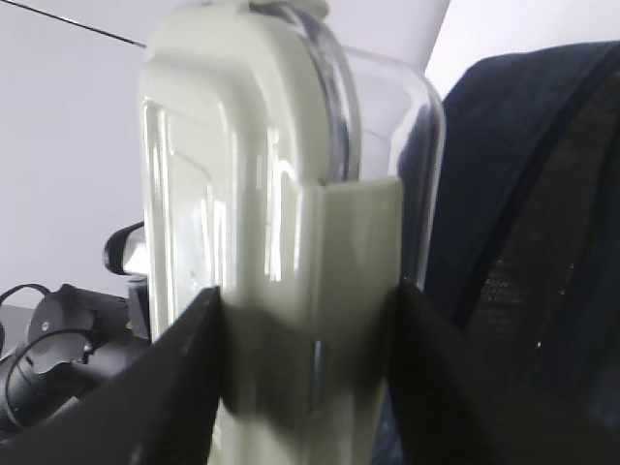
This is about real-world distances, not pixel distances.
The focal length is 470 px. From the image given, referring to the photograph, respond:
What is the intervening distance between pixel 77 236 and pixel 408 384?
81.7cm

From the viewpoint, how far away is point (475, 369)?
8.0 cm

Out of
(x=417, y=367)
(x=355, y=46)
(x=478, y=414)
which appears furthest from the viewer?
(x=355, y=46)

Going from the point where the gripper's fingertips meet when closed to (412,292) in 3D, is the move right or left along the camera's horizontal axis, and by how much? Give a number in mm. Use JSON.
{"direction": "right", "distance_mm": 24}

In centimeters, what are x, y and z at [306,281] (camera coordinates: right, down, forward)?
(-0.1, 1.2, 8.8)

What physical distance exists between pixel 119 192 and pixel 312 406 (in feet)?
2.474

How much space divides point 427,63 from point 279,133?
731 millimetres

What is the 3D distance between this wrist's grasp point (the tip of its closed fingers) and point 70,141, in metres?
0.734

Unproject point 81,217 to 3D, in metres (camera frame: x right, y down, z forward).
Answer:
(-0.380, 0.005, 0.789)

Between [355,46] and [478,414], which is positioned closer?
[478,414]

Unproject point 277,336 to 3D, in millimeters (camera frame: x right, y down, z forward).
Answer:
(-7, 24, 94)

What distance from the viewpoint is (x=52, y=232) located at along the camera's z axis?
79.4cm

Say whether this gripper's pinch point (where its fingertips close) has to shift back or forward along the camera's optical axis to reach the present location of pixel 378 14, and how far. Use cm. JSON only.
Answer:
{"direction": "forward", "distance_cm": 59.0}

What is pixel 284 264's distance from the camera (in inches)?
3.54

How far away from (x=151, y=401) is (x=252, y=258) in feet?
0.109

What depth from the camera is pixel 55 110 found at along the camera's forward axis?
719 mm

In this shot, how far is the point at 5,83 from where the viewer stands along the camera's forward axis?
0.695 meters

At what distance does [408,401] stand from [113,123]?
2.423 ft

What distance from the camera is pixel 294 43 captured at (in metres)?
0.086

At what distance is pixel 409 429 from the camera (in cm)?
9.8

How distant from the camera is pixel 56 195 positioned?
2.523 ft

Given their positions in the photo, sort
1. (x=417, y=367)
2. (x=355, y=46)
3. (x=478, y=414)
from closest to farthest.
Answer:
(x=478, y=414) → (x=417, y=367) → (x=355, y=46)

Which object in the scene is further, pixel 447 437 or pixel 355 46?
pixel 355 46

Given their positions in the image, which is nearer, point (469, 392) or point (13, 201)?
point (469, 392)

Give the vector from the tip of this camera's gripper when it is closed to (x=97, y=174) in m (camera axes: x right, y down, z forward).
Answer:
(-0.342, -0.089, 0.642)

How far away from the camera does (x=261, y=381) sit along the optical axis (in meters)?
0.101

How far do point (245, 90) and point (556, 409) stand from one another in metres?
0.074
